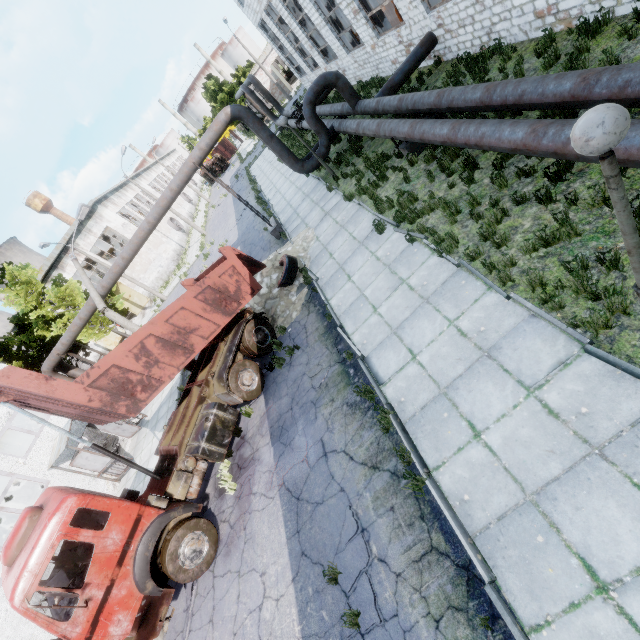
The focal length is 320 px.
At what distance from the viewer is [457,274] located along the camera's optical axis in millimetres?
6938

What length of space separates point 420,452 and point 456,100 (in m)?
8.68

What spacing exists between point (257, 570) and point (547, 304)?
7597mm

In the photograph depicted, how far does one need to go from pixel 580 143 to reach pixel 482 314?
410cm

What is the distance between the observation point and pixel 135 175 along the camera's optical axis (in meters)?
48.1

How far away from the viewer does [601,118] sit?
214cm

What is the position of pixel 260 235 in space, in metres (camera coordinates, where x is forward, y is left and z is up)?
(19.62, 3.65, 5.18)

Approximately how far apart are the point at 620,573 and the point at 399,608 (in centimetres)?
279

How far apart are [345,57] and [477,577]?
24910 millimetres

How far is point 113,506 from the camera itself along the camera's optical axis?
263 inches

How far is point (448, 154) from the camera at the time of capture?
8.94 meters

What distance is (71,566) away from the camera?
8031mm

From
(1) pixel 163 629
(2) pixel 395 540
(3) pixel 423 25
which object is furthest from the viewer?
(3) pixel 423 25

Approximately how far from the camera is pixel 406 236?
847cm

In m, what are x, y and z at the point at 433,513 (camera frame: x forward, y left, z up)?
(4.90, -1.74, -2.96)

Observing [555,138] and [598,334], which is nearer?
[598,334]

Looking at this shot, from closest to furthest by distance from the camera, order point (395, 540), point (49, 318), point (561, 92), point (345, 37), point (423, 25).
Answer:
point (395, 540)
point (561, 92)
point (423, 25)
point (345, 37)
point (49, 318)

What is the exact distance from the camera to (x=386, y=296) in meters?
8.23

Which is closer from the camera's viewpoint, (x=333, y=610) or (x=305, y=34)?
(x=333, y=610)

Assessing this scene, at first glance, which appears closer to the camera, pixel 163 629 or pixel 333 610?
pixel 333 610

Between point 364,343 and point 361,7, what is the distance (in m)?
16.4

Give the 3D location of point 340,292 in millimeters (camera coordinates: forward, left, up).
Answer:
(9914, -635, 852)

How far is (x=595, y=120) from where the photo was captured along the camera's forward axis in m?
2.16
